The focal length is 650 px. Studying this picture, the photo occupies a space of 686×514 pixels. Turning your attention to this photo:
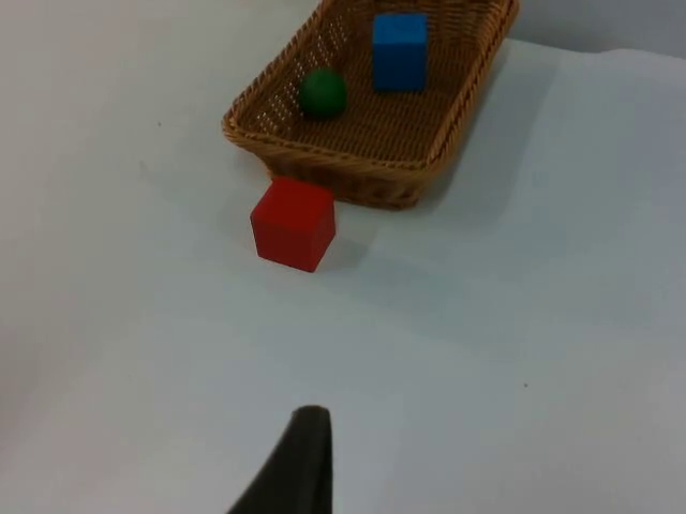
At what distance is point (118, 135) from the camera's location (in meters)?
0.625

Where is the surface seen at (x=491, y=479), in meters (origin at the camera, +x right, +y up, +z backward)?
(0.091, -0.123, -0.398)

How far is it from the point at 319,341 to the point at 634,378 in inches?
8.41

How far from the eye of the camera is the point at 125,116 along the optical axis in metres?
0.644

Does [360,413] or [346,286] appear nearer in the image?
[360,413]

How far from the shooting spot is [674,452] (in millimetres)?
406

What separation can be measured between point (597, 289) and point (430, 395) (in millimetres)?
159

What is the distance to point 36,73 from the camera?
69.6 centimetres

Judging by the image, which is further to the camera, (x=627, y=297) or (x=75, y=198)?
(x=75, y=198)

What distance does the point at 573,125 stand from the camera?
0.618 meters

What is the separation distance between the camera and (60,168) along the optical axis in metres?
0.594

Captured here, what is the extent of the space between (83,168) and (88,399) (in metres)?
0.245

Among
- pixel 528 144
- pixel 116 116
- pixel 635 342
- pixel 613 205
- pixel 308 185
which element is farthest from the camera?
pixel 116 116

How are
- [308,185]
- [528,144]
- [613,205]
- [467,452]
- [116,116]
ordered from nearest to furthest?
[467,452]
[308,185]
[613,205]
[528,144]
[116,116]

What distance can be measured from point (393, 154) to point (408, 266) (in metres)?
0.121

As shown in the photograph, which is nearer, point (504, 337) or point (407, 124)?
point (504, 337)

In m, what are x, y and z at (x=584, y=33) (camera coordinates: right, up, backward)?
(0.260, 0.261, -0.708)

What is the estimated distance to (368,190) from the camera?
529 mm

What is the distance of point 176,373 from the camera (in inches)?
17.76

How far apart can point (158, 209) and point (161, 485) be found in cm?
24.7

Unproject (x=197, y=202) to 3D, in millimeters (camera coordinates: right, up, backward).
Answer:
(-124, 63, -563)

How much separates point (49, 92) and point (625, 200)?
56.2 centimetres

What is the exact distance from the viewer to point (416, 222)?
54.1cm
